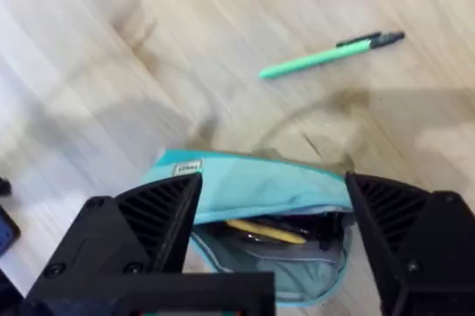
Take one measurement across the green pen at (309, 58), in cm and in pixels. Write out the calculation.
Actual span: about 14.5 cm
Edge pixels: (259, 73), (403, 32)
Span in the image = sqrt((403 - 259)^2 + (73 - 32)^2) = 150 px
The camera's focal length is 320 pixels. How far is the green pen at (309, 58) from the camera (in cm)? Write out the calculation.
Depth = focal length * actual span / span in the image = 320 * 14.5 / 150 = 30.9 cm
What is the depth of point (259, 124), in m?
0.353
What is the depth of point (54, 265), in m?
0.111
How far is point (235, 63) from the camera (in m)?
0.348
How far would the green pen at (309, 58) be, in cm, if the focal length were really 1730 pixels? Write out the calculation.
Depth = focal length * actual span / span in the image = 1730 * 14.5 / 150 = 167.2 cm
